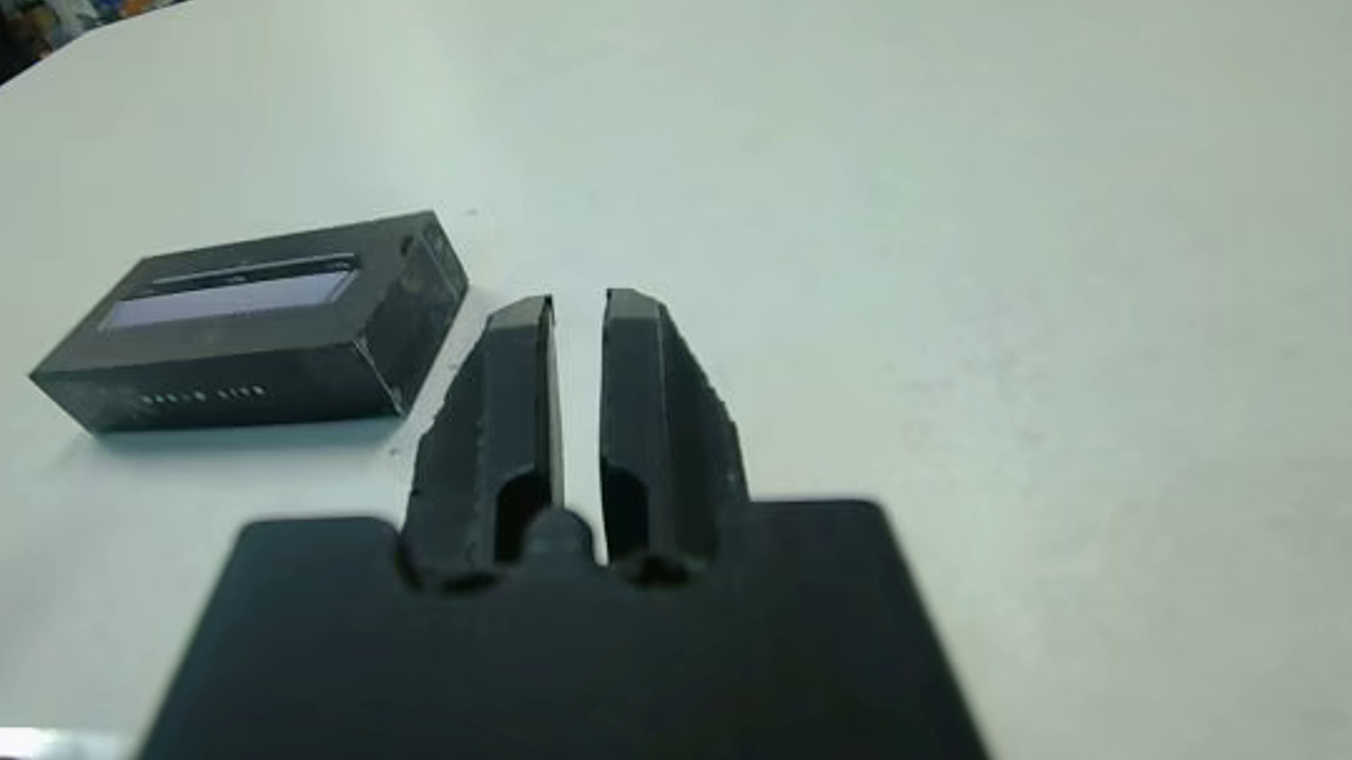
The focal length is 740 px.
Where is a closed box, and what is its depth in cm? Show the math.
Location: (257, 322)
Edges: (33, 373), (459, 305)
Apparent size = √((459 - 33)² + (373 - 305)²) = 431 px
Real size ≈ 12.2 cm
Distance = focal length · real size / apparent size = 740 · 12.2 / 431 = 20.9 cm
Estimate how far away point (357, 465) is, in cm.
17.6
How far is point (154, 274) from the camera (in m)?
0.23
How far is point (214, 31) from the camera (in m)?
0.61
